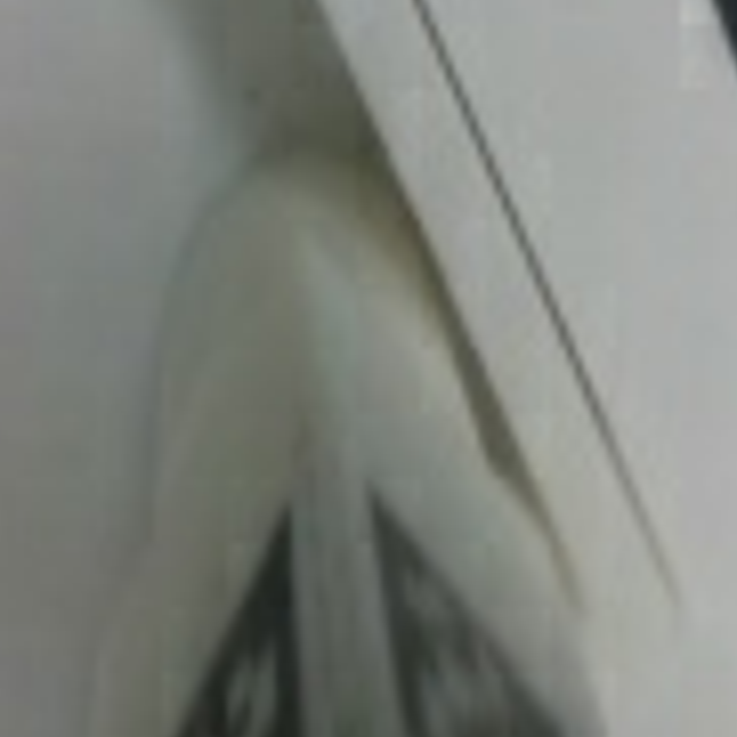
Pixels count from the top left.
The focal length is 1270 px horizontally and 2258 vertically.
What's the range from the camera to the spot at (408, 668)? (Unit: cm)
8.3

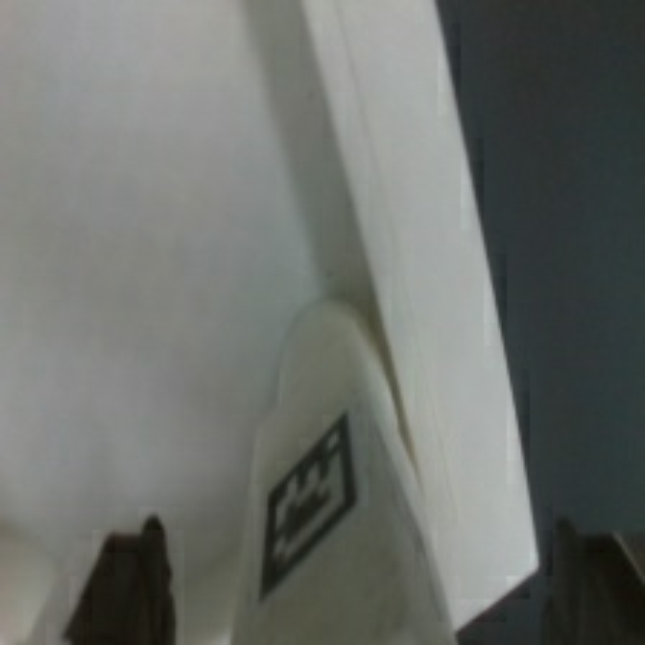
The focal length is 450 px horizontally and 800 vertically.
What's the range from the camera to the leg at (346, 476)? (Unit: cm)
8.4

